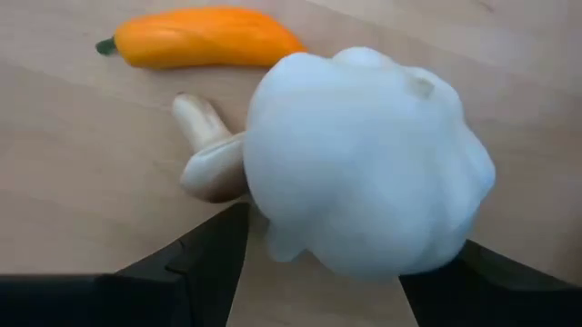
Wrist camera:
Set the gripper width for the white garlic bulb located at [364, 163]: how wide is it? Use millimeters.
56 mm
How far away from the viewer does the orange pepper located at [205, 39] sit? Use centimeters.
8.3 cm
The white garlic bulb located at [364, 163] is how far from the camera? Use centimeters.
5.9 cm
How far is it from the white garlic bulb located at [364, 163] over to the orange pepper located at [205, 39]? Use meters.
0.058 m
